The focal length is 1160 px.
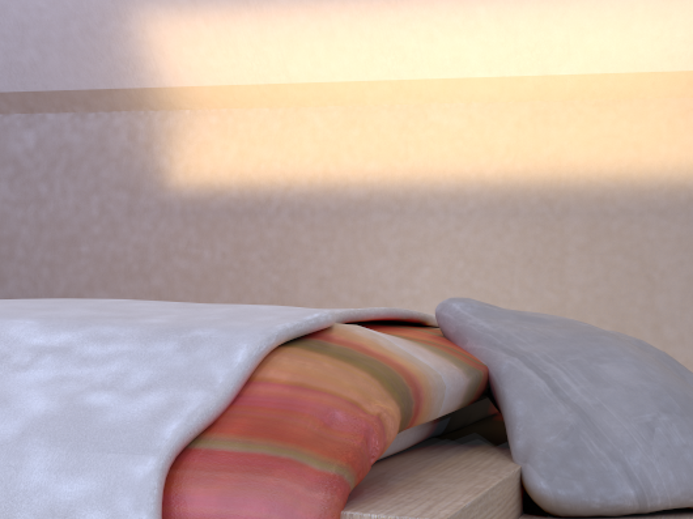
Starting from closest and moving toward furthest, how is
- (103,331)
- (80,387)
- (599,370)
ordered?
(80,387)
(103,331)
(599,370)

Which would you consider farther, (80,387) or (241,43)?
(241,43)

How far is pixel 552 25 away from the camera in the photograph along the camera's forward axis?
12.5 feet

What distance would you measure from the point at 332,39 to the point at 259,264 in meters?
0.85

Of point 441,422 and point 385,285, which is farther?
point 385,285

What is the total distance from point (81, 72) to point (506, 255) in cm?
174

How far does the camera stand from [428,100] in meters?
4.11

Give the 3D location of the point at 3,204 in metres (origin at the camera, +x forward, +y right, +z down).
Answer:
(4.66, -1.36, -0.21)

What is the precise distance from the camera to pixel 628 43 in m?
3.77

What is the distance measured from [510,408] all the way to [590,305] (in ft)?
8.83

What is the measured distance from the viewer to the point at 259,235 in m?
4.30

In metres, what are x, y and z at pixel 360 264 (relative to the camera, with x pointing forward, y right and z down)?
(4.17, 0.05, 0.02)

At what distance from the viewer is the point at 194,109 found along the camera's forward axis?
4.41 meters

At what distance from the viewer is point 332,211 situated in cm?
422

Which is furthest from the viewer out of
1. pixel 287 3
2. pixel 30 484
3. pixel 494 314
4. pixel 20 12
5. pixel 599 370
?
pixel 20 12

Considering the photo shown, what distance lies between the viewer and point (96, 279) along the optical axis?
451cm

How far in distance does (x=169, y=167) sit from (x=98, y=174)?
30 cm

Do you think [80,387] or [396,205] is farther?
[396,205]

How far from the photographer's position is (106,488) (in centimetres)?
92

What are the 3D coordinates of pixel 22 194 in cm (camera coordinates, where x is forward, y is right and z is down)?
(463, -128, -25)

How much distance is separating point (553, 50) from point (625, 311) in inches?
35.2

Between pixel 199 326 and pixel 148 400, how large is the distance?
124mm

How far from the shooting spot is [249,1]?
404cm
